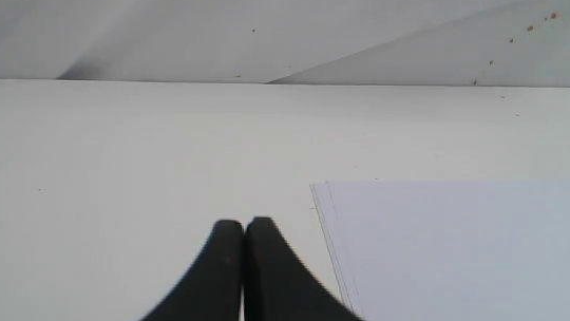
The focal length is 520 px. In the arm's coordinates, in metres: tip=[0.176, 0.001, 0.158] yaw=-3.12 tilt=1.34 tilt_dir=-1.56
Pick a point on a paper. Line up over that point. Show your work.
Paper: pixel (460, 267)
Spot straight below the gripper: below the picture
Offset right in the picture ≈ 0.177 m
Offset up in the picture ≈ 0.201 m
Picture right, in the arm's axes = (cos(yaw), sin(yaw)) = (cos(-3.12), sin(-3.12)) = (-1.000, -0.022)
Picture up, in the arm's axes = (-sin(yaw), cos(yaw)) = (0.022, -1.000)
Move = offset right × picture right + offset up × picture up = 0.177 × (-1.000, -0.022) + 0.201 × (0.022, -1.000) = (-0.173, -0.205) m
New position = tip + move = (0.176, 0.001) + (-0.173, -0.205) = (0.003, -0.204) m
Length of the move = √((-0.173)² + (-0.205)²) = 0.268 m
Lined up to begin with (within 0.02 m)? 0.268 ≥ 0.02, so no
